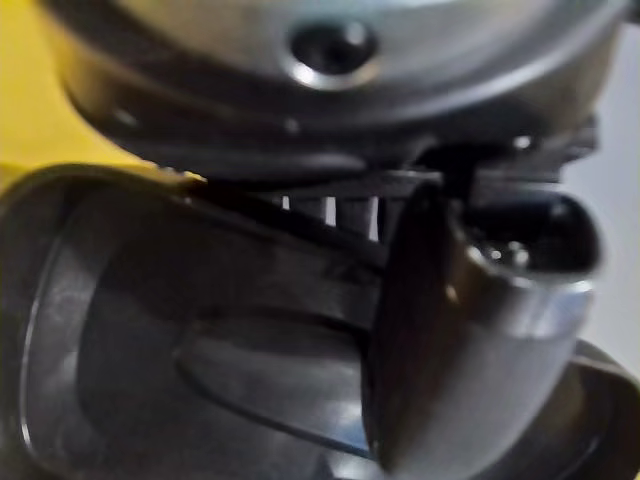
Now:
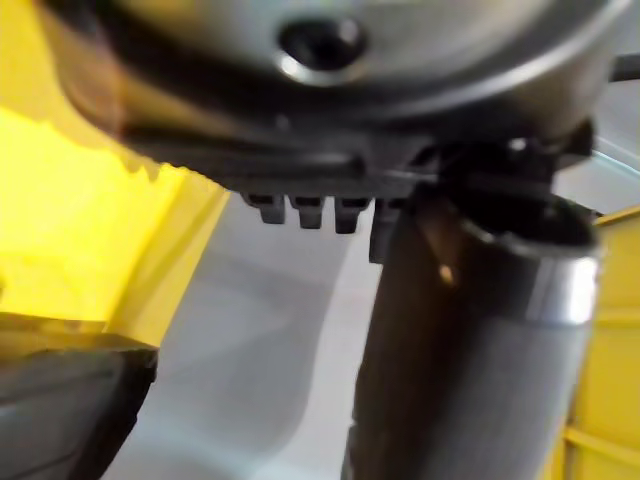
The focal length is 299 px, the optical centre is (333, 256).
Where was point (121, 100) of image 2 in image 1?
moved
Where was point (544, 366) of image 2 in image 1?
moved
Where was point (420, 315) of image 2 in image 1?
on the gripper
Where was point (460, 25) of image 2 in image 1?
moved
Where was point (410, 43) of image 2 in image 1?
moved
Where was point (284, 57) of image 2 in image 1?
moved
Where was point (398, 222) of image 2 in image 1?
on the gripper
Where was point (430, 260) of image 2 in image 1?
on the gripper
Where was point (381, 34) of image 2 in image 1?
moved
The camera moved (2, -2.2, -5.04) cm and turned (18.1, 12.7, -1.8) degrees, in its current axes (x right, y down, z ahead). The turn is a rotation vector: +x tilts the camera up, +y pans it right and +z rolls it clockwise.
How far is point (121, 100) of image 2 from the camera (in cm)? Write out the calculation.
Same point in image 1: it moved, so can't triangulate
Depth by eye: about 4.6 cm
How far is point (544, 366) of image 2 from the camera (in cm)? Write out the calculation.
Same point in image 1: it moved, so can't triangulate
Depth by eye: about 4.0 cm
